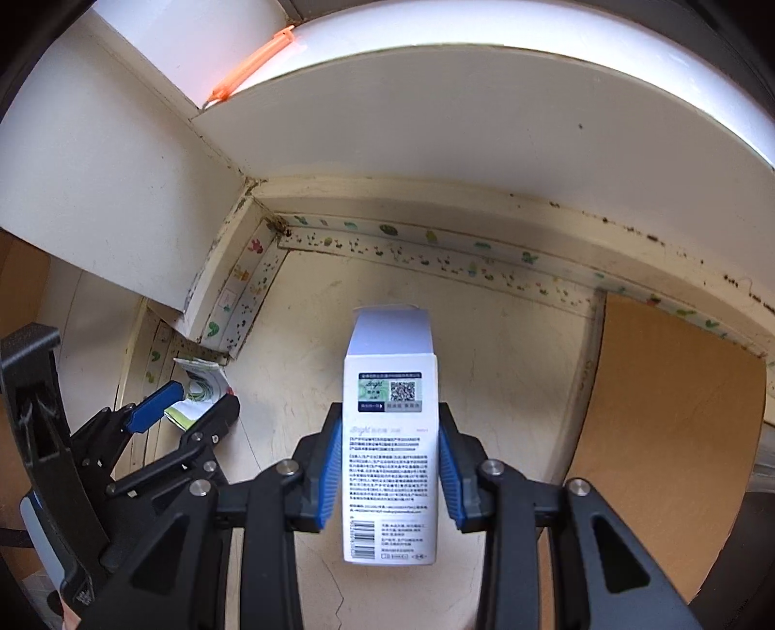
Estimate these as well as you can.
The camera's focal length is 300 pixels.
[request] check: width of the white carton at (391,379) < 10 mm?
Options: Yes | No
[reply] No
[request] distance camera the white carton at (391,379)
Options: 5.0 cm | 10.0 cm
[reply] 10.0 cm
